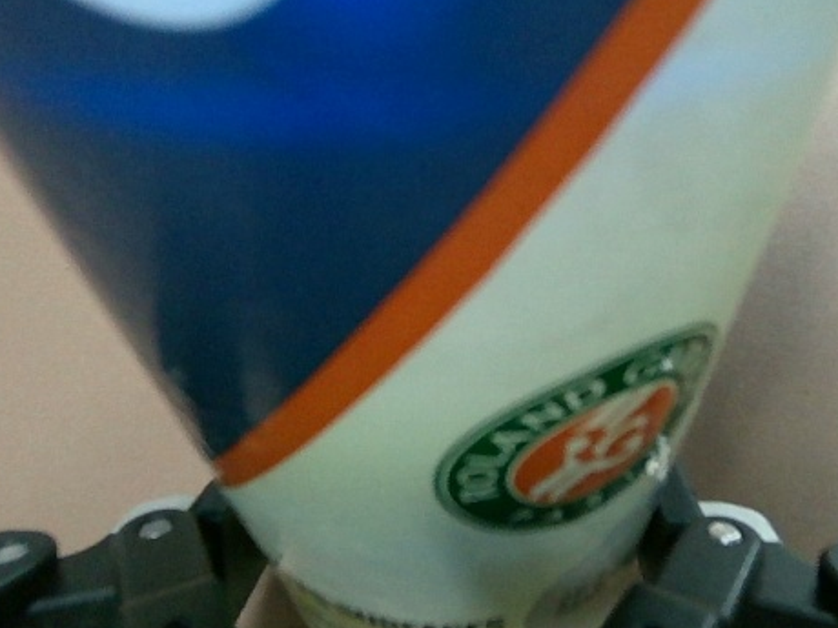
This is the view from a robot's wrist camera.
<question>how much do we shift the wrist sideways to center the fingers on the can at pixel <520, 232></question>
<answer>right by 0.012 m</answer>
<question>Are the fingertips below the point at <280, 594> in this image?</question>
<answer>no</answer>
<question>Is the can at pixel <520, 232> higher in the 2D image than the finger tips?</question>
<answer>yes</answer>
